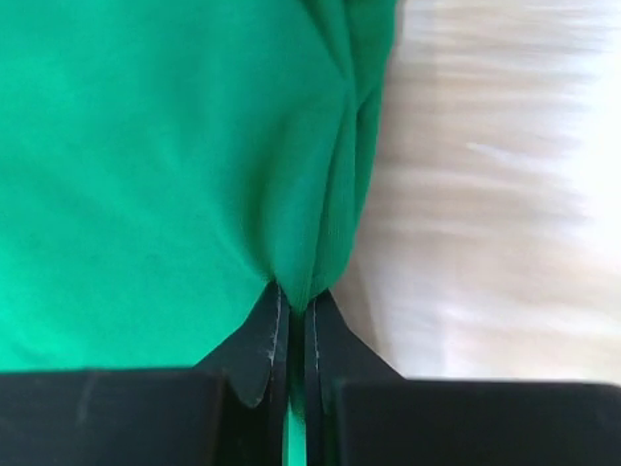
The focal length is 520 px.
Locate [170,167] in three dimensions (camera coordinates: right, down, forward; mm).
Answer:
(-46, -21, 168)

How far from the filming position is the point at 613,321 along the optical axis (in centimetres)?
16.1

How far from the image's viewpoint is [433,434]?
0.107ft

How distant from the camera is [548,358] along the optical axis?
171mm

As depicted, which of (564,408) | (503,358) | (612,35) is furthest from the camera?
(503,358)

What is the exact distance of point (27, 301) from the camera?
0.669 feet

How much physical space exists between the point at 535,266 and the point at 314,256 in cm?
7.3

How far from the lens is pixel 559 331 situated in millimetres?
166

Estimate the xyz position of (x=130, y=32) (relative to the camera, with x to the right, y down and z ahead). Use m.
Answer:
(-0.054, -0.061, 0.156)

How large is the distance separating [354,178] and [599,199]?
0.230ft

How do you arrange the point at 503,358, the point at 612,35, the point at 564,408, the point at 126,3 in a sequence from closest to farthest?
1. the point at 564,408
2. the point at 612,35
3. the point at 126,3
4. the point at 503,358

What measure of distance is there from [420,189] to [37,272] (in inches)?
5.79

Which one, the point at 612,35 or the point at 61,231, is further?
the point at 61,231

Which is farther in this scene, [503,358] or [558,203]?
[503,358]

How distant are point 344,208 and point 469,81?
4.9 cm

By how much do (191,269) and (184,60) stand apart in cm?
6.9

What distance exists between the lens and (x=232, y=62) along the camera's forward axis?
5.92 inches

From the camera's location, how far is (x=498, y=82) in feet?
0.464

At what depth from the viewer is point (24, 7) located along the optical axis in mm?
162

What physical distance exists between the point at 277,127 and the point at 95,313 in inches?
4.22

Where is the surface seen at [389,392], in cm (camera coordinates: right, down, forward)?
(0.6, 1.2, 3.8)

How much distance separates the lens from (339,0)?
0.140m

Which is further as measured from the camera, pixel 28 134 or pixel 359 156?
pixel 28 134
